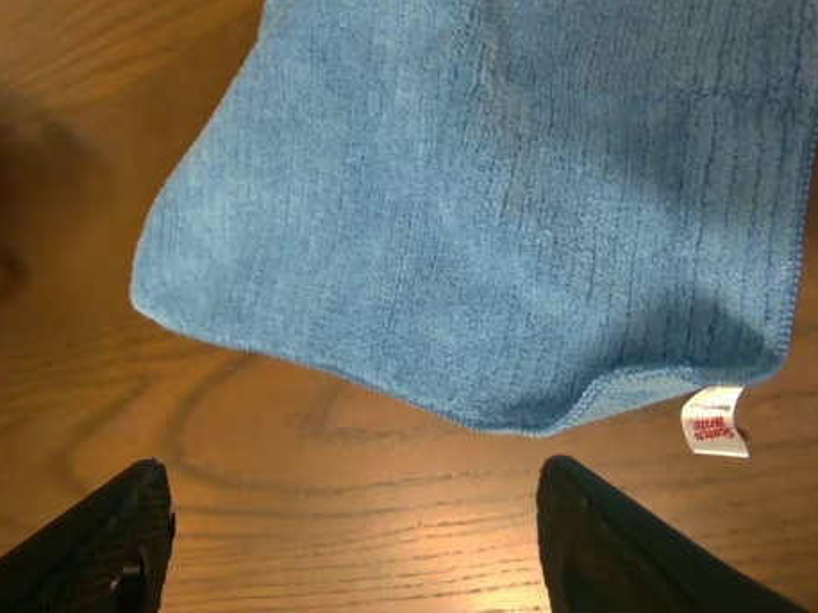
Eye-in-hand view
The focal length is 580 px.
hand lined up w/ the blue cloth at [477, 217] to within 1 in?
no

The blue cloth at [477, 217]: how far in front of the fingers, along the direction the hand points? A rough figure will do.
17 cm

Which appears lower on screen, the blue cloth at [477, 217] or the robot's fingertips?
the robot's fingertips

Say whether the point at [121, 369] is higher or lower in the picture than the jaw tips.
higher

